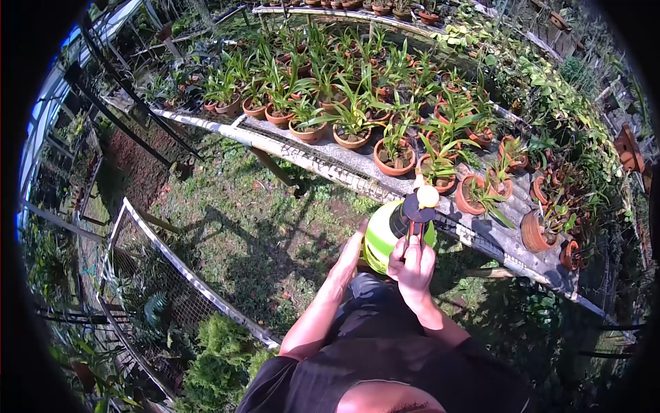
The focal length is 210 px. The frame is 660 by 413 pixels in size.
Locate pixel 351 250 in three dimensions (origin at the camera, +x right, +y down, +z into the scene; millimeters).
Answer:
(18, 82, 441)

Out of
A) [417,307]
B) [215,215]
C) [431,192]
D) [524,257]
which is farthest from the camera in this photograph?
[215,215]

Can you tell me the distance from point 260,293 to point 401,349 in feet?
4.239

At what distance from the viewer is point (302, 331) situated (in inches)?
15.52

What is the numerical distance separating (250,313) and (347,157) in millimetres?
1215

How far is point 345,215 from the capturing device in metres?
1.517

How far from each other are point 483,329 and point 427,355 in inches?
58.02

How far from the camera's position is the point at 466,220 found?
0.710 meters

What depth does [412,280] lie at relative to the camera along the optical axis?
28.2 centimetres

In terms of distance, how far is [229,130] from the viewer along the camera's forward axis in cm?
86.5

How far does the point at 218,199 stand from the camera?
150.9 cm

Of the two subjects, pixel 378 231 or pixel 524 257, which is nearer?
pixel 378 231

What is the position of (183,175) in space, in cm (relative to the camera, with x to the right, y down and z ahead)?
(-144.8, -33.0, 151.0)

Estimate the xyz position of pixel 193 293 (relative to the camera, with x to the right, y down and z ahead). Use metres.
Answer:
(-0.727, 0.398, 0.785)

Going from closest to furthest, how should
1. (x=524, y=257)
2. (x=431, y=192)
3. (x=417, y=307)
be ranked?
(x=431, y=192)
(x=417, y=307)
(x=524, y=257)

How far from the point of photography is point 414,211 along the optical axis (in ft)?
0.999

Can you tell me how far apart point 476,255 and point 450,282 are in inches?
11.76

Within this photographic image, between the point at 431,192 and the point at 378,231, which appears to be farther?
the point at 378,231

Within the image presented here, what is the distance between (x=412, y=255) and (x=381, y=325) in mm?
194

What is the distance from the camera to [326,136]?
78.9 cm

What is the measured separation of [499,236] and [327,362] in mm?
785

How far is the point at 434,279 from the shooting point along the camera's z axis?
133.5cm

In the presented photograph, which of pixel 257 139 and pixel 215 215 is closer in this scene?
pixel 257 139
